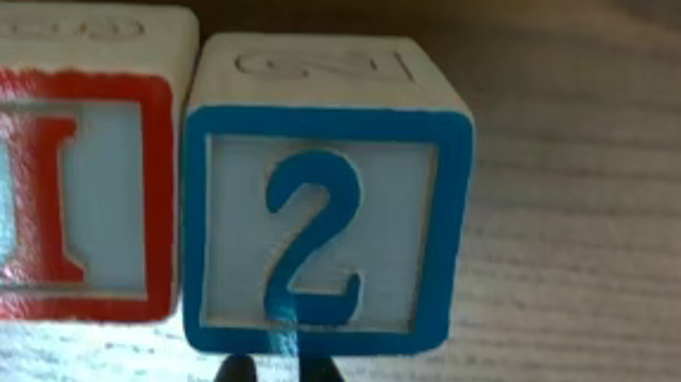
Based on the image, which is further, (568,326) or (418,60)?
(568,326)

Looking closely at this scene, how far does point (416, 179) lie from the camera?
7.9 centimetres

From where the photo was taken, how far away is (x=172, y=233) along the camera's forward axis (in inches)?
3.13

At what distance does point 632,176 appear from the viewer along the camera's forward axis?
117 millimetres

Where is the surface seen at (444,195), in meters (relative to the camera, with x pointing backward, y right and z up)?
(-0.080, 0.010, 0.000)

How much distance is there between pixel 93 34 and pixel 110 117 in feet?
0.051

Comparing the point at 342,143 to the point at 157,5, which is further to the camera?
the point at 157,5

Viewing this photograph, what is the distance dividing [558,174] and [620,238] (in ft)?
0.049

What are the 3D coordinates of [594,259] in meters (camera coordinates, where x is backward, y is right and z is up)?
(-0.122, 0.038, -0.010)

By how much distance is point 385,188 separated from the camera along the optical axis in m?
0.079

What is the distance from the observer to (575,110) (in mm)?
112

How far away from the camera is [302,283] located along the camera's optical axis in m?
0.083

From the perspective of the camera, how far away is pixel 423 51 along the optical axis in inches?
4.16

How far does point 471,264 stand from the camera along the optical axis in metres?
0.120

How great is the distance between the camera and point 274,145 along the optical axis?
0.076 metres

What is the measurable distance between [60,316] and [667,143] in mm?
86

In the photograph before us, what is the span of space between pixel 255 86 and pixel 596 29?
53 mm

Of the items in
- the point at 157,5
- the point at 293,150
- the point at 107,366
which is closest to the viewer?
the point at 293,150

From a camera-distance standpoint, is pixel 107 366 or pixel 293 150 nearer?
pixel 293 150

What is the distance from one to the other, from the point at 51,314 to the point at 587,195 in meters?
0.077

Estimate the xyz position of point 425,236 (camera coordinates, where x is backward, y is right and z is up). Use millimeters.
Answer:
(-82, 9, -5)

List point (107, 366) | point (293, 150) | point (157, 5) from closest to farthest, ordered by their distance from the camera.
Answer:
point (293, 150)
point (157, 5)
point (107, 366)

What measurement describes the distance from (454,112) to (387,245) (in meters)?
0.016
